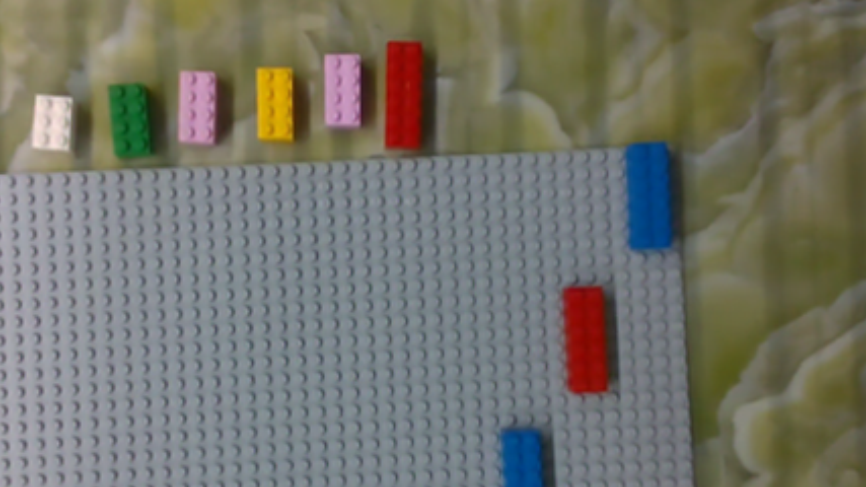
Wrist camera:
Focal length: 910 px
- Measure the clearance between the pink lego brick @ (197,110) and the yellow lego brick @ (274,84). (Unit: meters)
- ~0.018 meters.
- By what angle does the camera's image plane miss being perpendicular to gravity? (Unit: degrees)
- ~7 deg.
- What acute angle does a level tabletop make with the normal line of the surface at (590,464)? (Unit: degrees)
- ~89 deg.
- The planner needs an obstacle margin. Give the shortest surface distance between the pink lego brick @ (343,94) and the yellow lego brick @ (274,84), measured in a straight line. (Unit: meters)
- ~0.015 meters.
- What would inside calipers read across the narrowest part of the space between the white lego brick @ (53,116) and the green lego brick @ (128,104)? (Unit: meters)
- ~0.016 meters.
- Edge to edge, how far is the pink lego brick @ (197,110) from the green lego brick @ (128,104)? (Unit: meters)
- ~0.013 meters.
